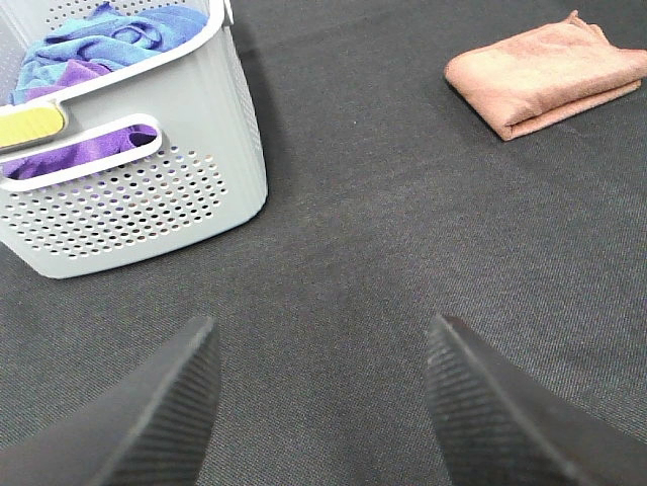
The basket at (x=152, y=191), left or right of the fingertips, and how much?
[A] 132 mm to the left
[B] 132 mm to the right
[A]

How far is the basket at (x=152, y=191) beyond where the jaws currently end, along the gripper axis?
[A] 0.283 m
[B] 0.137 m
[A]

